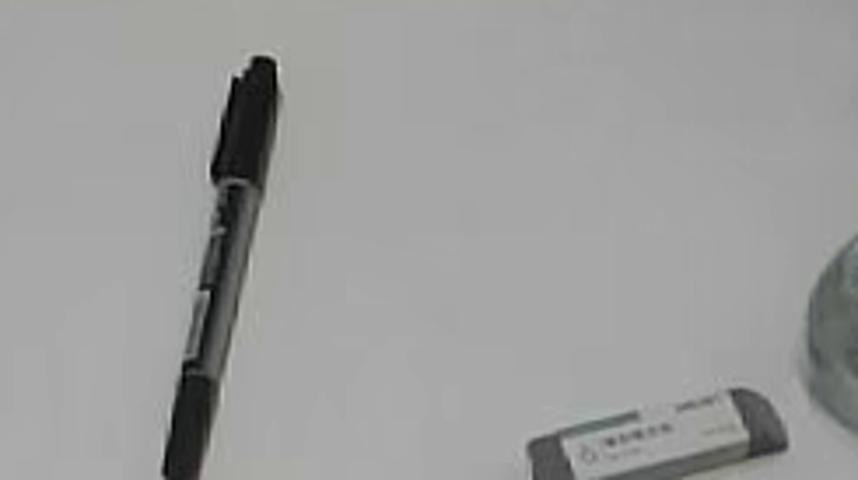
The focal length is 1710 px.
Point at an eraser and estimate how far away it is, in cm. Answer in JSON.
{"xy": [649, 446], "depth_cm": 41.5}
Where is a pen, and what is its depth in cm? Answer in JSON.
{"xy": [253, 103], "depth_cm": 47.5}
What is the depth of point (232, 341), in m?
0.437
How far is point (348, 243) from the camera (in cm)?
45.9
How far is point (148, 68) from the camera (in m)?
0.498
